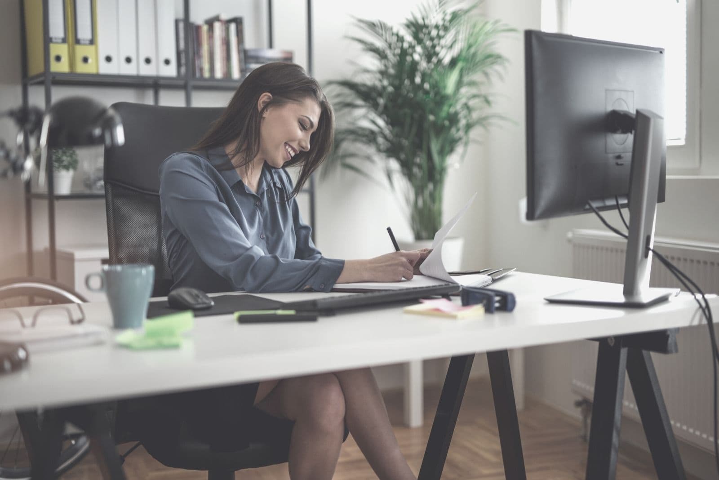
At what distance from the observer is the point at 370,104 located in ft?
10.0

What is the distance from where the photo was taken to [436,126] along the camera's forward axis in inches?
118

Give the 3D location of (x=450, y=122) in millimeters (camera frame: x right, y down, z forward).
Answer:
(374, -482, 3014)

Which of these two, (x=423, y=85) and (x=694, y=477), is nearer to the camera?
(x=694, y=477)

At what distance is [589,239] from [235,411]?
69.6 inches

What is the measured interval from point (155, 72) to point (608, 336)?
2.09m

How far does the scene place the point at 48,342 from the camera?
920 mm

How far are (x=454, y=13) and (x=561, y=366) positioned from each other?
153 centimetres

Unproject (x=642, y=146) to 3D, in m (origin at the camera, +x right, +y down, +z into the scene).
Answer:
(0.49, -0.16, 1.28)

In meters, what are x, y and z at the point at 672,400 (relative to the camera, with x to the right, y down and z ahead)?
(1.00, 0.51, 2.34)

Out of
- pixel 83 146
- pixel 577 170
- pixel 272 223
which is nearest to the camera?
pixel 83 146

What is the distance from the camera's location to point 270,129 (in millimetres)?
1759

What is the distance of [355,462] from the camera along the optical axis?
2590 millimetres

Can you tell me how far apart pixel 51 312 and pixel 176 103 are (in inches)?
75.4

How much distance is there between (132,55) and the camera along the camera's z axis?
2705 millimetres

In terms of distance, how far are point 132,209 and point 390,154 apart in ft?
4.90

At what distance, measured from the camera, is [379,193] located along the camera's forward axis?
3393 mm

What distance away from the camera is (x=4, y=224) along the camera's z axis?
2.79 m

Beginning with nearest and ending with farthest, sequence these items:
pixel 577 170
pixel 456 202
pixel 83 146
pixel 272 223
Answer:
pixel 83 146 → pixel 577 170 → pixel 272 223 → pixel 456 202

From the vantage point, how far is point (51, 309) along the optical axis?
1293 mm

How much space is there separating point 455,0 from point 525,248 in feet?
3.96

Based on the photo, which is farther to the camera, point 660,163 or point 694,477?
point 694,477
